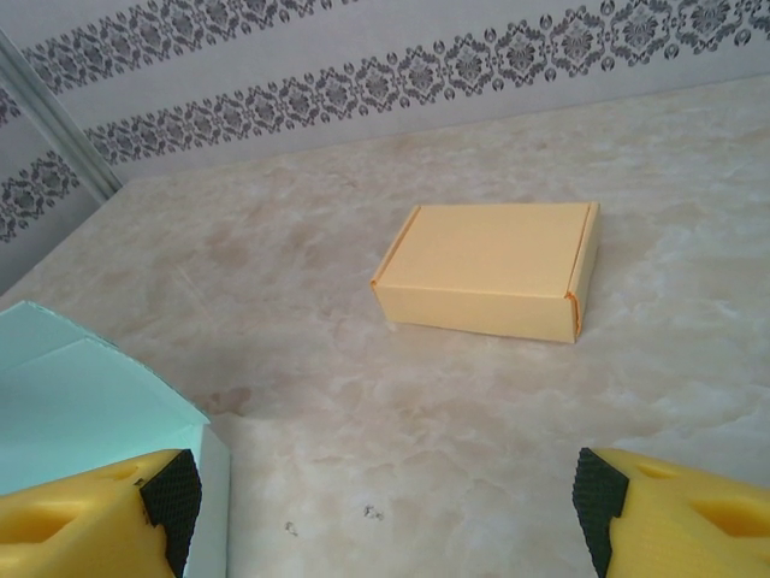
With respect to the fingers, the closed tan cardboard box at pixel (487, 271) is located on the right.
The closed tan cardboard box lies ahead of the gripper tips, along the gripper axis, by 9.4 inches.
